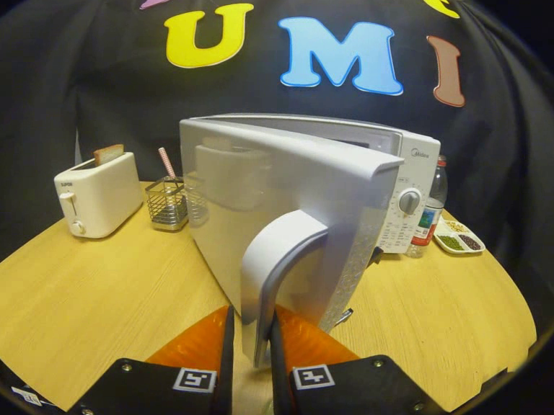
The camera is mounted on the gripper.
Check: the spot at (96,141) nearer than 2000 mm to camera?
yes
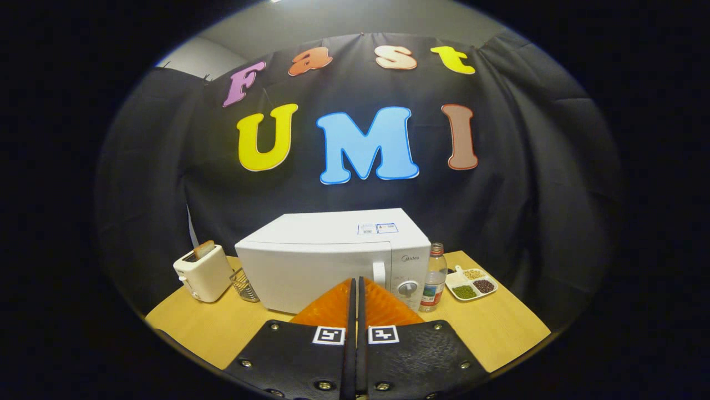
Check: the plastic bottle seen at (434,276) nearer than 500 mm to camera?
yes
